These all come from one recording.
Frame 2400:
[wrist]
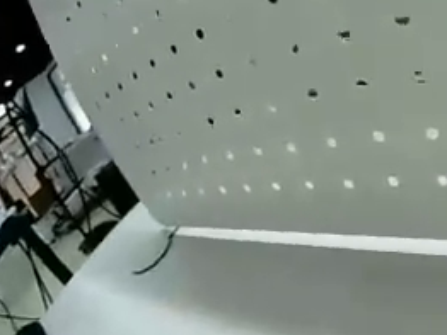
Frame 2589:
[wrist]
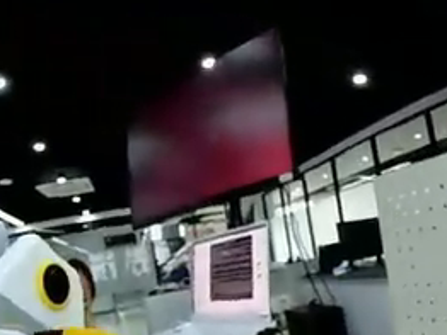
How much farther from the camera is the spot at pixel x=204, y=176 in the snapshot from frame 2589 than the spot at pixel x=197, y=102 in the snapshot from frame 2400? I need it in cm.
64.2

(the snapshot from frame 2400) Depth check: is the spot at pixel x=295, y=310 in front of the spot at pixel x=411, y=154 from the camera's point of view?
No

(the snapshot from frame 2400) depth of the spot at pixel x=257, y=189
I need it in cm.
23.6

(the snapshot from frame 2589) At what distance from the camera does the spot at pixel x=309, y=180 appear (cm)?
628.4

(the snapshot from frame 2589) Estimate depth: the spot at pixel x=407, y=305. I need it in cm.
44.7

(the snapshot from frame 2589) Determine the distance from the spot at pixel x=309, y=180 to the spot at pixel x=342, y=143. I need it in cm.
109.0

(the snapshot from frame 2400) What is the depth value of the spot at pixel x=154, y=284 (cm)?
30.6

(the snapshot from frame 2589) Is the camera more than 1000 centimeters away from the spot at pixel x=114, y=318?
No

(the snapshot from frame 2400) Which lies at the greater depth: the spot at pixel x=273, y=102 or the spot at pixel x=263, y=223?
spot at pixel x=263, y=223

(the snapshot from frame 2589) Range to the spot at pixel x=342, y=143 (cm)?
545.7

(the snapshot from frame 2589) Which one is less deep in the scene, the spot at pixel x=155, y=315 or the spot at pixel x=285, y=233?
spot at pixel x=155, y=315

